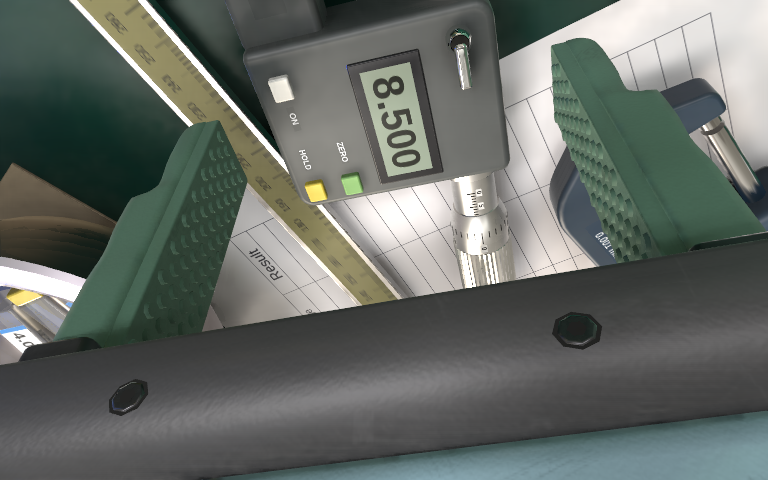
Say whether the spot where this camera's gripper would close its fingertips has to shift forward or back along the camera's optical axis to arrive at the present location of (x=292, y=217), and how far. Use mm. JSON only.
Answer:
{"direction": "forward", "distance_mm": 43}

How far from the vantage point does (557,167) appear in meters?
0.179

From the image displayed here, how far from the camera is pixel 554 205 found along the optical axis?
0.180m

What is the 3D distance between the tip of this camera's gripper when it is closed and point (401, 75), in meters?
0.012

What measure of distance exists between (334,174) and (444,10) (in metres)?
0.052

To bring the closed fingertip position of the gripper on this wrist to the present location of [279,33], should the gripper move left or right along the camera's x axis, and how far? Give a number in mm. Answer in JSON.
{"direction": "left", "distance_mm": 26}

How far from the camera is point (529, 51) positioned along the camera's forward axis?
0.532 feet

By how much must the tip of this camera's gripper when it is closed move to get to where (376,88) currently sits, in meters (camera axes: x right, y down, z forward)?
(-0.003, -0.006, -0.005)

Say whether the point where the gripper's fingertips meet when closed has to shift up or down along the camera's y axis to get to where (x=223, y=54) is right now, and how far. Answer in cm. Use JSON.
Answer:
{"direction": "up", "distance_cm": 2.0}

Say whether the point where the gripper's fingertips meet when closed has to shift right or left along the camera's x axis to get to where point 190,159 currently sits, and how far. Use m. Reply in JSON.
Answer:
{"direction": "left", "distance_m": 0.046}

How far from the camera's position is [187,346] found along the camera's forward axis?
71mm

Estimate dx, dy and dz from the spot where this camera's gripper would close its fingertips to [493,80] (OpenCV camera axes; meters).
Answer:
(0.026, -0.008, -0.005)

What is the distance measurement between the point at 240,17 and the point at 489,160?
0.240ft

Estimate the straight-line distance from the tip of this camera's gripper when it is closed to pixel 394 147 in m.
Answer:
0.009

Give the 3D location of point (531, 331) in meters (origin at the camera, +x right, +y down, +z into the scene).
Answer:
(0.015, 0.010, 0.061)

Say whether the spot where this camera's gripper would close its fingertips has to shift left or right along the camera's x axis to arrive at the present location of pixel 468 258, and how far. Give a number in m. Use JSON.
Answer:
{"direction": "right", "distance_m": 0.026}

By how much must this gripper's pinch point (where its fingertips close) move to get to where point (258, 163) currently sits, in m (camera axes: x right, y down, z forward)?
(-0.039, 0.008, 0.029)

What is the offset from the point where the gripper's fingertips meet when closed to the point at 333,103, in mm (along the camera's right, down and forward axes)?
(-13, -3, -1)

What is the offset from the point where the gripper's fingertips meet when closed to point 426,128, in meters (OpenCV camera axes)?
(0.010, 0.002, 0.003)

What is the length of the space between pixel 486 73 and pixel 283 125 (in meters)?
0.053
